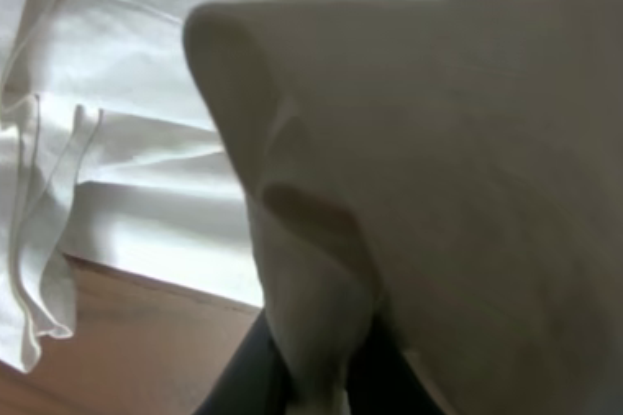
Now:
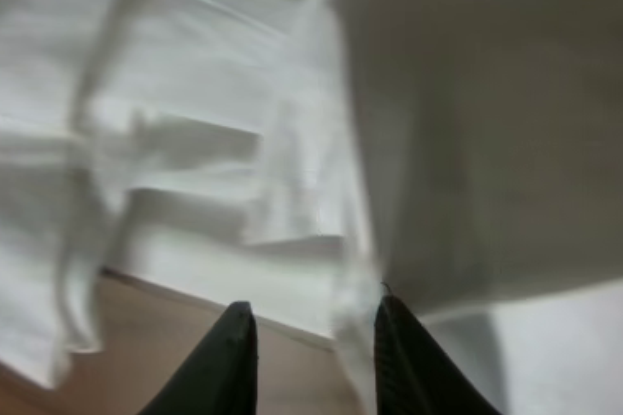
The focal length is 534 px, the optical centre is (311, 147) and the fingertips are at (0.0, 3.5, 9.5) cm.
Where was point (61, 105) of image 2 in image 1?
out of view
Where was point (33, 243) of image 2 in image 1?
out of view
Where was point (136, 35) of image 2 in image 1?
[57, 34]
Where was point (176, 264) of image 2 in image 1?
[136, 251]
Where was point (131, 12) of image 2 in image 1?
[50, 14]
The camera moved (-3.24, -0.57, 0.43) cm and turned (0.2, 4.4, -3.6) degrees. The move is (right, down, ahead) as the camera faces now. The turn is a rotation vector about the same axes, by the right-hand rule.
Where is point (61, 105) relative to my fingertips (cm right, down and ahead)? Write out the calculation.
Same point in image 1: out of view, so can't triangulate
Depth ≈ 12.1 cm
Right of the camera = (x - centre x) · depth / focal length = (61 - 311) · 12.1 / 534 = -5.7 cm
Down from the camera = (y - centre y) · depth / focal length = (105 - 147) · 12.1 / 534 = -1.0 cm
From the fingertips = (right, down, depth) - fingertips = (-5.7, -1.0, 12.1) - (0.0, 3.5, 9.5) = (-5.7, -4.5, 2.6) cm
Between the fingers? no
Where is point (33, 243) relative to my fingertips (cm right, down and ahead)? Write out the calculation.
Same point in image 1: out of view, so can't triangulate
Depth ≈ 14.0 cm
Right of the camera = (x - centre x) · depth / focal length = (33 - 311) · 14.0 / 534 = -7.3 cm
Down from the camera = (y - centre y) · depth / focal length = (243 - 147) · 14.0 / 534 = 2.5 cm
From the fingertips = (right, down, depth) - fingertips = (-7.3, 2.5, 14.0) - (0.0, 3.5, 9.5) = (-7.3, -1.0, 4.5) cm
Between the fingers? no
